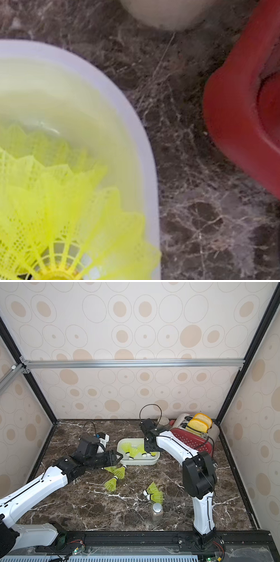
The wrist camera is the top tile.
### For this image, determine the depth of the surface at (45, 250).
~6.0 inches.

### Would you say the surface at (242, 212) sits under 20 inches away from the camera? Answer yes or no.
Yes.

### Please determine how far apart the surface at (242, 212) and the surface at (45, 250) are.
~4.4 inches.

